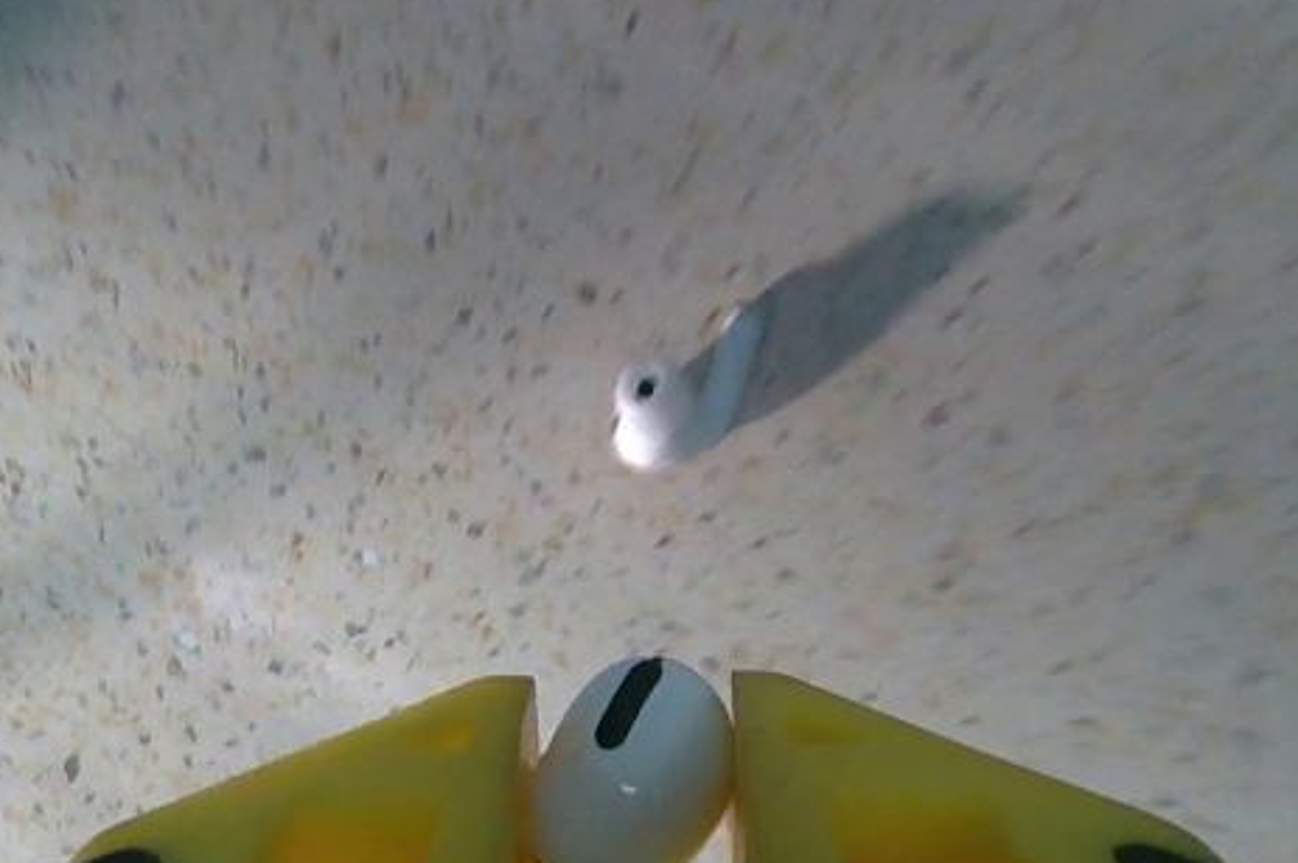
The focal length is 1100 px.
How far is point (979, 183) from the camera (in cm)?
18.0
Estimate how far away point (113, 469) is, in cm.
21.3
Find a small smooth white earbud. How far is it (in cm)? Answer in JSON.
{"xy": [637, 766], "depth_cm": 8.4}
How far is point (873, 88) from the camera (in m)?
0.185
